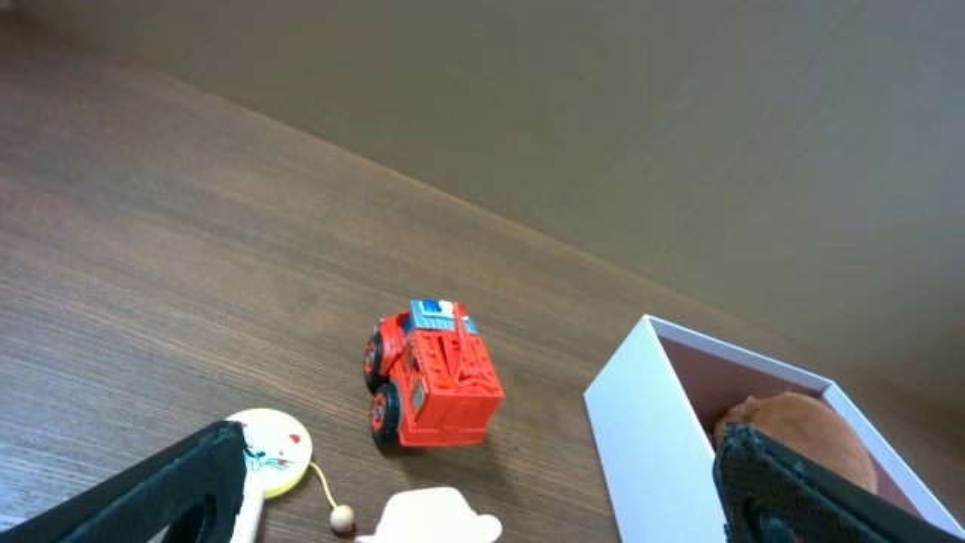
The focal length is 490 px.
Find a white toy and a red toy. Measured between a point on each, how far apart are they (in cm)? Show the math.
White toy: pixel (427, 515), depth ≈ 22.0 cm
Red toy: pixel (430, 371), depth ≈ 25.9 cm
Offset across the image ≈ 5.7 cm
Depth offset = 25.9 - 22.0 = 3.9 cm
Straight-line distance = √(offset across the image² + depth offset²) = √(5.7² + 3.9²) = 6.9 cm
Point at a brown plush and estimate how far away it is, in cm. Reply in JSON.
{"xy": [792, 417], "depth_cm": 35.6}
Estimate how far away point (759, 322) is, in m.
0.690
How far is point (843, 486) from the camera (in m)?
0.067
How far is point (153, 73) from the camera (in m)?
0.559
